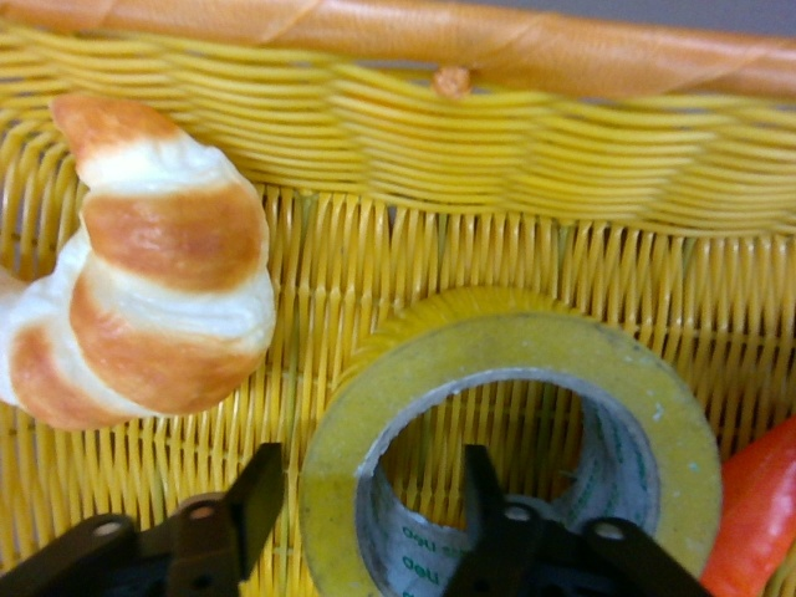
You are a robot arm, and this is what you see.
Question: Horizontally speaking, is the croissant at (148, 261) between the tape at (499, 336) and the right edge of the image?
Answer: no

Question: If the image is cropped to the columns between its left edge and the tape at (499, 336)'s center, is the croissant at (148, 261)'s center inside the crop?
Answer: yes

